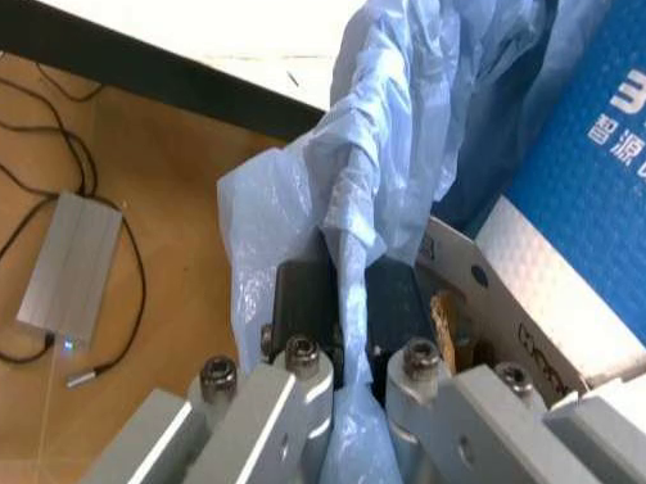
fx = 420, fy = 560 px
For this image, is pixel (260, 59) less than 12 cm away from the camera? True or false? False
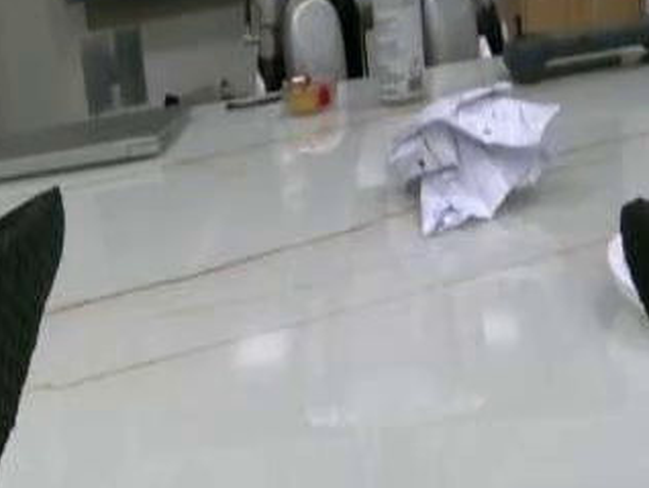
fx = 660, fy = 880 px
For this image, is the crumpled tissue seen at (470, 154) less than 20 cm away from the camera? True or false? False
